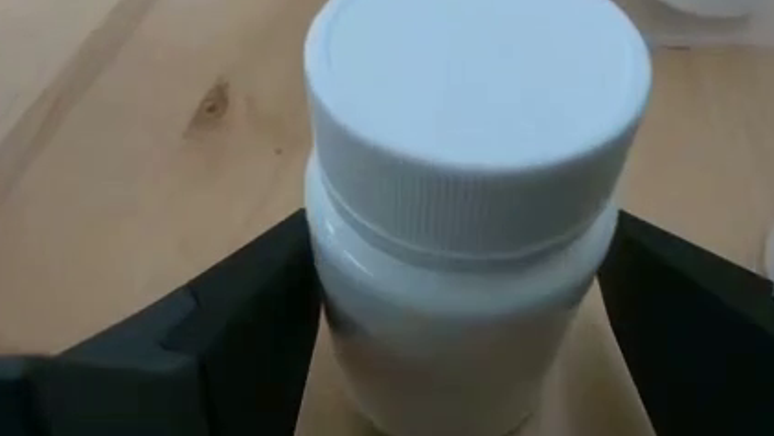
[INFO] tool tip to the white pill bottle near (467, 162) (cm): 6
